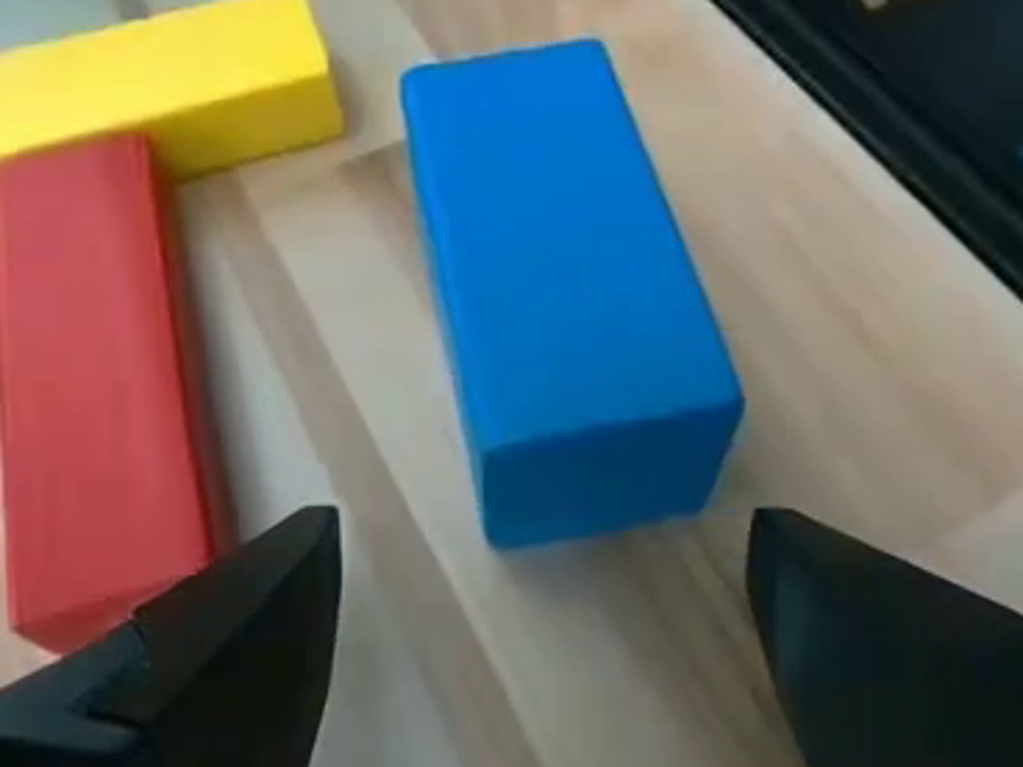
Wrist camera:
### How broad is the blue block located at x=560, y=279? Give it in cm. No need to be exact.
approx. 3 cm

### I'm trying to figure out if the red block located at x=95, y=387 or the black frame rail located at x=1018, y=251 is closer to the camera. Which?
the red block

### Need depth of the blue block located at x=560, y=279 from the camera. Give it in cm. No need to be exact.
approx. 10 cm

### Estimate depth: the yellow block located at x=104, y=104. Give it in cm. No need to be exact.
approx. 14 cm

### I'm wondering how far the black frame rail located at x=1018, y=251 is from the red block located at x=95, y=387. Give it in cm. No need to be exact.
approx. 14 cm

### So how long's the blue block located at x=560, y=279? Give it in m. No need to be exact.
approx. 0.06 m

